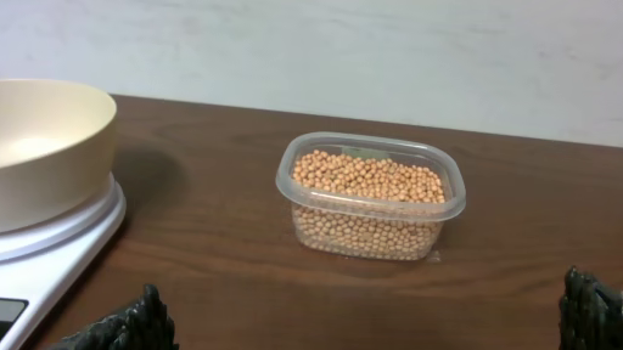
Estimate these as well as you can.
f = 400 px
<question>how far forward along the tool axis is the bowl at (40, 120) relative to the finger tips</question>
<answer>27.2 centimetres</answer>
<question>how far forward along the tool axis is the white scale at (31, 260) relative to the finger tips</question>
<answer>15.4 centimetres</answer>
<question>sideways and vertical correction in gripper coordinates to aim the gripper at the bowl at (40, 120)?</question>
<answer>left by 28.8 centimetres, down by 2.7 centimetres</answer>
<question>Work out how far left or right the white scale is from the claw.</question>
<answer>left by 23.0 centimetres</answer>
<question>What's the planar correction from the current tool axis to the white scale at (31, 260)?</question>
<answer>left by 23.0 centimetres, down by 9.5 centimetres</answer>
